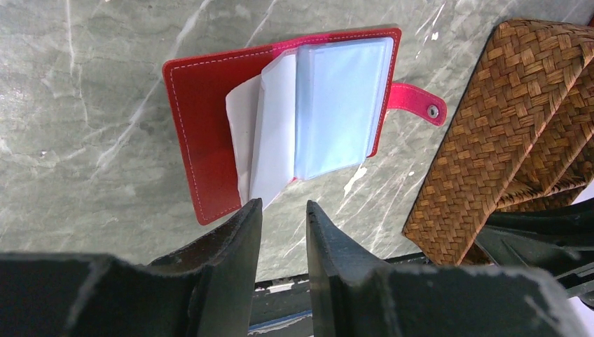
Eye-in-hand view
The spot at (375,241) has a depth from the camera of 36.8 cm.
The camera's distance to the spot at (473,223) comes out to 29.0 cm.
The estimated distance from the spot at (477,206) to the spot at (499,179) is 3.4 cm.
